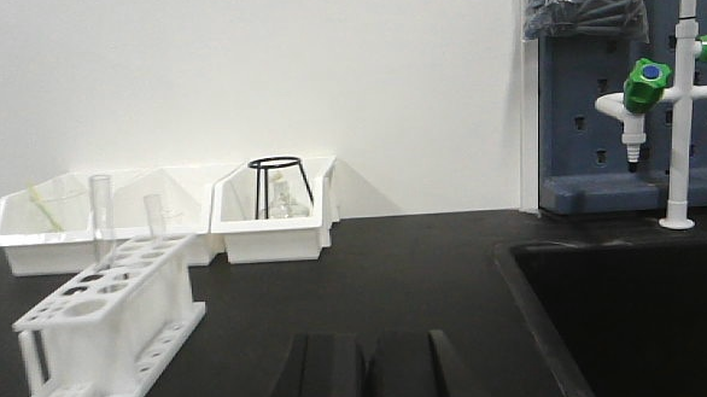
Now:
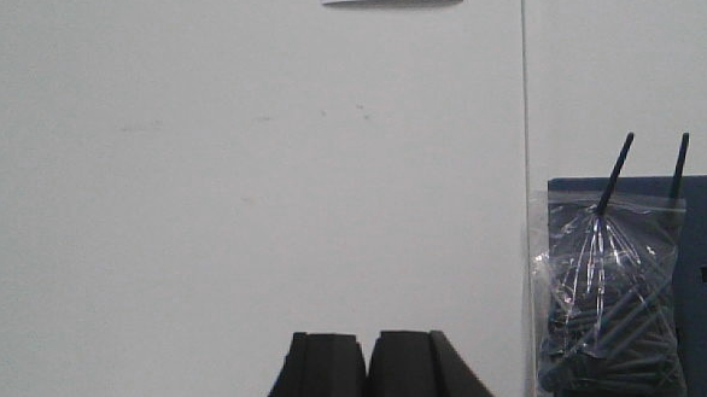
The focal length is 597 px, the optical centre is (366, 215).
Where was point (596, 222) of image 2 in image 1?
out of view
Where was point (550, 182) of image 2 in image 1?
out of view
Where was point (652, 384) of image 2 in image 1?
[619, 25]
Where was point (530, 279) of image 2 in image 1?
out of view
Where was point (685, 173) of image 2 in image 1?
out of view
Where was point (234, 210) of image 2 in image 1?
out of view
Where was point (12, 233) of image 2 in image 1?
out of view
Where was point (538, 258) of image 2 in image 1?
out of view
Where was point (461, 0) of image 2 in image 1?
out of view
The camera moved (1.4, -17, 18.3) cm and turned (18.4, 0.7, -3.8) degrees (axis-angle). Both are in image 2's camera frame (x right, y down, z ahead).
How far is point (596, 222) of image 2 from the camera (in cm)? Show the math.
Match in image 1: out of view, so can't triangulate
Depth ≈ 80.9 cm
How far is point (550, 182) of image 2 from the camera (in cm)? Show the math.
Match in image 1: out of view, so can't triangulate
Depth ≈ 84.4 cm
